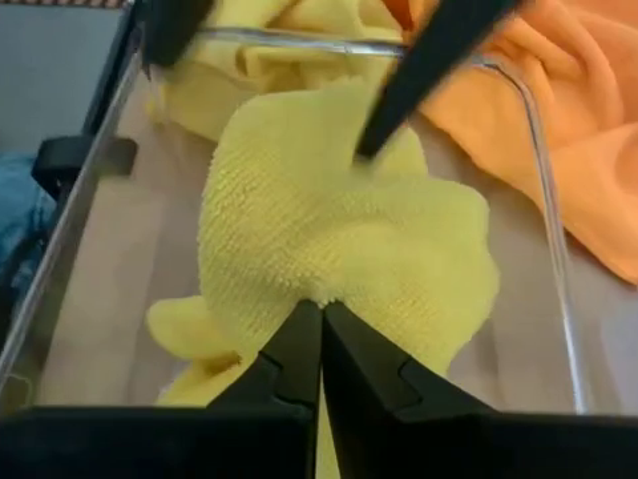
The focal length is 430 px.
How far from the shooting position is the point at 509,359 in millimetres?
221

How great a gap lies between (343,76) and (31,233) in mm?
358

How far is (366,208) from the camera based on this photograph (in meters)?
0.12

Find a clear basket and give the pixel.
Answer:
(546,200)

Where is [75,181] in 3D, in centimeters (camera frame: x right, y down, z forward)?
(-14.8, -3.5, 24.9)

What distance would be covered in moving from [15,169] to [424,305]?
47.7 centimetres

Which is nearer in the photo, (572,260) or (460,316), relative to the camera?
(460,316)

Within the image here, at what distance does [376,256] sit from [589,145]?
21.9cm

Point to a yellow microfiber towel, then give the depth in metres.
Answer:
(346, 228), 0.113 metres

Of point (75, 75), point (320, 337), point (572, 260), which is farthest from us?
point (75, 75)

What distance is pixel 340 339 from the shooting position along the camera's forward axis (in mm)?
83

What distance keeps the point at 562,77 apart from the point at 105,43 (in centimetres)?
143.1

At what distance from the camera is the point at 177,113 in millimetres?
255

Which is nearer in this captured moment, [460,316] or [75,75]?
[460,316]

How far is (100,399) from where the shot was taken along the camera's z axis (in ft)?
0.65

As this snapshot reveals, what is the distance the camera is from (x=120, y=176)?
25.6 cm

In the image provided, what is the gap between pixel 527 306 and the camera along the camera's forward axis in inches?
9.23

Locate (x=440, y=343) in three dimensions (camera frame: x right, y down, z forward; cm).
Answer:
(3.4, 2.9, 12.2)

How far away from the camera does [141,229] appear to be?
0.789ft
